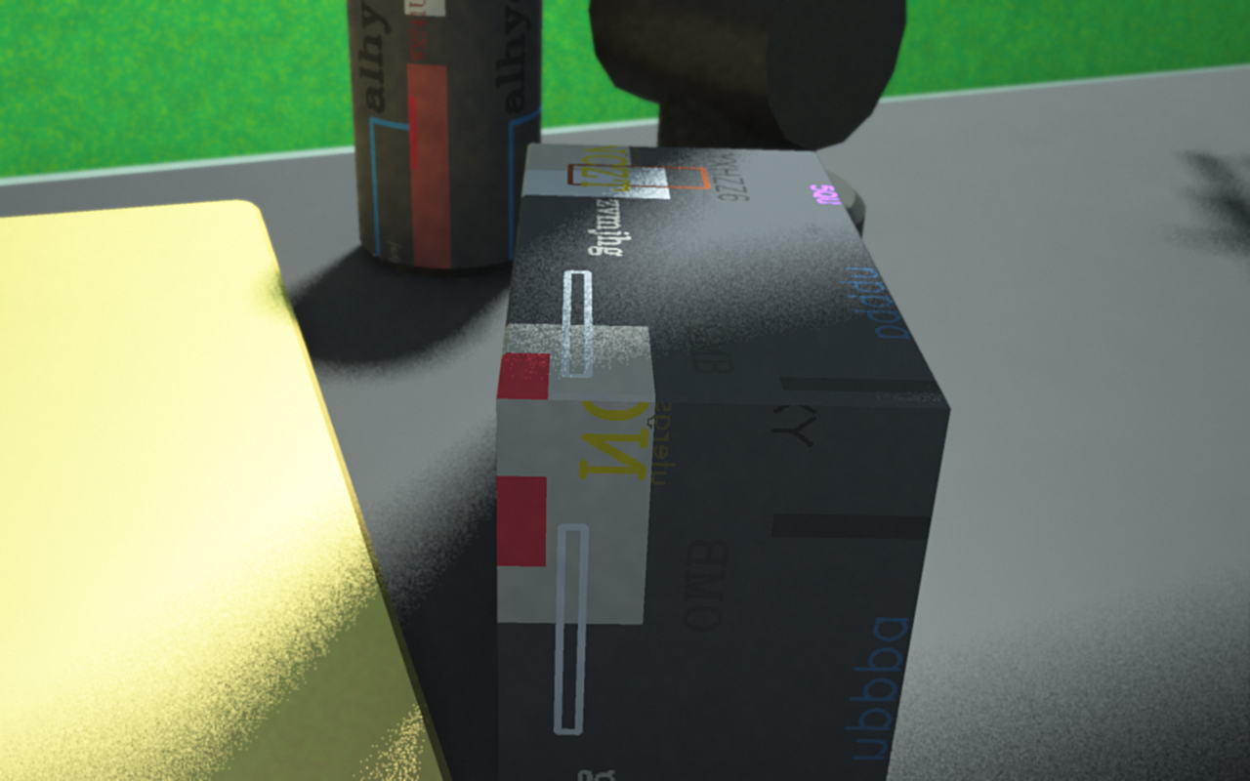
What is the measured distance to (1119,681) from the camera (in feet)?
0.899

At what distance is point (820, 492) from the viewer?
0.688 ft

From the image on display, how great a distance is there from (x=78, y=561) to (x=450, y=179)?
0.195 meters

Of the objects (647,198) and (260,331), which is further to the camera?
(260,331)

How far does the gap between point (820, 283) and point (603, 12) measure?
7.94 inches

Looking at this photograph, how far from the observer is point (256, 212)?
46.9 cm

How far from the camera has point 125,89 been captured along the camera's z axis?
3.223m

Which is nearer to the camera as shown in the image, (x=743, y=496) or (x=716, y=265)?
(x=743, y=496)

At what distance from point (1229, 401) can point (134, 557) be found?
0.307m

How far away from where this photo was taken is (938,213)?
533mm

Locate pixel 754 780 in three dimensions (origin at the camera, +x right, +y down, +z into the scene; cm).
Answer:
(2.3, 7.1, 23.8)

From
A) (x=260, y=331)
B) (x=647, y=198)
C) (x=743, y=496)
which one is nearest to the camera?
(x=743, y=496)

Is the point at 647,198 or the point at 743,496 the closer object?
the point at 743,496

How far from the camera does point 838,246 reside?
262 millimetres

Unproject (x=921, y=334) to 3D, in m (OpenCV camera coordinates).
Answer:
(0.096, -0.018, 0.426)

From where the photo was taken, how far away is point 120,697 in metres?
0.240

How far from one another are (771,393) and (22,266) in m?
0.304

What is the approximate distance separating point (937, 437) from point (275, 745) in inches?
4.95

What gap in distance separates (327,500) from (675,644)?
0.112 m

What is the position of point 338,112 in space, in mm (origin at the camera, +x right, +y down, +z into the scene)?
(-757, -734, 3474)

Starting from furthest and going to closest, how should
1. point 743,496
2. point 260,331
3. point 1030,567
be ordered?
point 260,331 → point 1030,567 → point 743,496

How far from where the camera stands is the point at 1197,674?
0.277 m

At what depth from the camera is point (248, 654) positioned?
0.252m
